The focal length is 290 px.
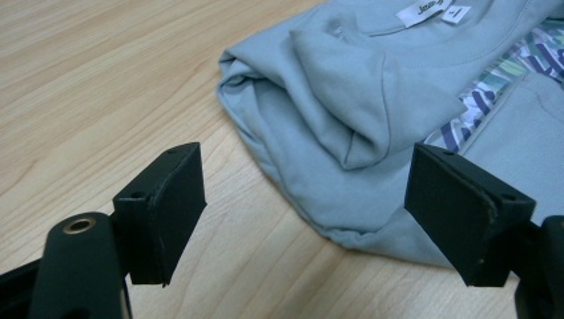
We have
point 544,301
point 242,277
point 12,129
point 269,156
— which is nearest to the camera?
point 544,301

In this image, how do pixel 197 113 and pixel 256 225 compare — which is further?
pixel 197 113

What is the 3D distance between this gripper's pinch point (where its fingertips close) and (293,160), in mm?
38

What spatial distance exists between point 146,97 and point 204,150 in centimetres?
5.8

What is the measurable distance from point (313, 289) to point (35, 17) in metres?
0.28

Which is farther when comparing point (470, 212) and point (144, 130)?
point (144, 130)

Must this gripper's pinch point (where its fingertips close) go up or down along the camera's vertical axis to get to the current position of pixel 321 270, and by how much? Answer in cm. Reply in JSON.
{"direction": "down", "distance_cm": 4.7}

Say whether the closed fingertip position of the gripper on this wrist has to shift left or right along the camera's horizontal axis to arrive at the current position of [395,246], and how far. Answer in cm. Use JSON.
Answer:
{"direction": "right", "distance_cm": 4.0}

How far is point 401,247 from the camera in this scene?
12.5 cm

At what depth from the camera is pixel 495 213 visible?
0.06 meters

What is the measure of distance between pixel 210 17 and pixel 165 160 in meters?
0.18

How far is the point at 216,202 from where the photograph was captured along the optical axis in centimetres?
14.5

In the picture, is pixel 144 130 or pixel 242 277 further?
pixel 144 130

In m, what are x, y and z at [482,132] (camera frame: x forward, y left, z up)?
(0.158, -0.110, 0.015)

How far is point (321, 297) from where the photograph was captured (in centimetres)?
12.2

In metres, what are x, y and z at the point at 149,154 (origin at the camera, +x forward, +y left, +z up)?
(0.159, 0.073, 0.003)

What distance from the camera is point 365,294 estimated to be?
122 mm

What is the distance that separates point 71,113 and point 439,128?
0.22 m

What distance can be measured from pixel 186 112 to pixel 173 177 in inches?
4.29

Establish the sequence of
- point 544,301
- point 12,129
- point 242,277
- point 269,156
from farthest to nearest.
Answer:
1. point 12,129
2. point 269,156
3. point 242,277
4. point 544,301

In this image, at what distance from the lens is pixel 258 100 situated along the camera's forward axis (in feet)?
0.56

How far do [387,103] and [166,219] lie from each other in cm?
11.0

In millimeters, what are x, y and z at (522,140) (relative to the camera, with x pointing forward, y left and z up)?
(156, -130, 11)

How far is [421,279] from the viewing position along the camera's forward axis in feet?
0.41

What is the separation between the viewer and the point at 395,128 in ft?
0.45

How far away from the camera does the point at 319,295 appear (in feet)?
0.40

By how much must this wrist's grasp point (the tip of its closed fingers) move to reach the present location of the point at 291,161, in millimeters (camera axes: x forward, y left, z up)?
(37, 5, 1)
